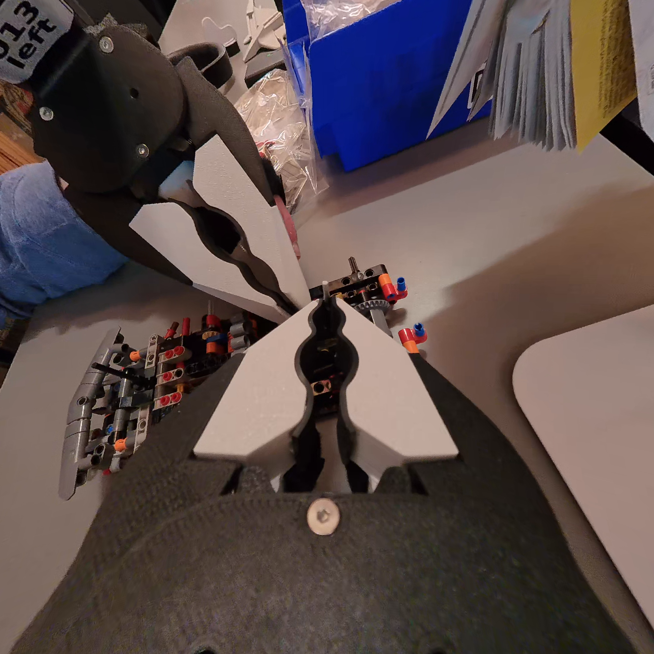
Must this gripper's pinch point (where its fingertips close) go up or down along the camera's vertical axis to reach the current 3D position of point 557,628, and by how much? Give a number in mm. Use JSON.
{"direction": "down", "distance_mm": 57}

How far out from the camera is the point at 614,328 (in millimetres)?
146

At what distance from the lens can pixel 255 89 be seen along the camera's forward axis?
35.1 centimetres

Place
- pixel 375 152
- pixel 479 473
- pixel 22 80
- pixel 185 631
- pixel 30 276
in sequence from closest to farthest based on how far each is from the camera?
pixel 185 631 < pixel 479 473 < pixel 22 80 < pixel 375 152 < pixel 30 276

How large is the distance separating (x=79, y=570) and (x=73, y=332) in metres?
0.33

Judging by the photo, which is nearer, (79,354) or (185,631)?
(185,631)

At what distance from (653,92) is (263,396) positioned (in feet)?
0.68

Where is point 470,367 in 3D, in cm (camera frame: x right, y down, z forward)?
(8.5, 2.4, 16.2)

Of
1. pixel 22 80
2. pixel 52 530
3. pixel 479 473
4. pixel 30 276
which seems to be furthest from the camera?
pixel 30 276

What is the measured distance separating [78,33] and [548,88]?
194 mm

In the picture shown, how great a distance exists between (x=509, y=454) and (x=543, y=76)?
13.6 cm

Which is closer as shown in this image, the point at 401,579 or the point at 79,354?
the point at 401,579

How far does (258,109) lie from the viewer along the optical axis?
298 millimetres

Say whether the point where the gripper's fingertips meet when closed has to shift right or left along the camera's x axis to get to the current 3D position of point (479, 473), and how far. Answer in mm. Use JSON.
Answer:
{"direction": "right", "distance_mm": 33}

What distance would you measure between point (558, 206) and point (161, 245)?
0.25 meters

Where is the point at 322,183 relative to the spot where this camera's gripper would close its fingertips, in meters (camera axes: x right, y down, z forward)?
(-0.005, -0.124, 0.113)

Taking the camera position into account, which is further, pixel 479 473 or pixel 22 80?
pixel 22 80

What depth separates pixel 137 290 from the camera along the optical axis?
288mm

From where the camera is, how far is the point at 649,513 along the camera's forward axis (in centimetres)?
11.4

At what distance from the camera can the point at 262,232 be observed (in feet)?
0.45

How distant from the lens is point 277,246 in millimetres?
139

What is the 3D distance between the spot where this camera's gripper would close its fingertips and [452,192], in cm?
15.8

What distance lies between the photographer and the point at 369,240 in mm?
227

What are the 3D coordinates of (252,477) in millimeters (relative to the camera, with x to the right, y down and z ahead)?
(-16, 32, 58)

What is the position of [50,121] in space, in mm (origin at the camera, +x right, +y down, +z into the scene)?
(-124, -92, 123)

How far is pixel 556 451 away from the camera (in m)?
0.13

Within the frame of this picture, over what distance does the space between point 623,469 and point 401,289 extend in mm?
133
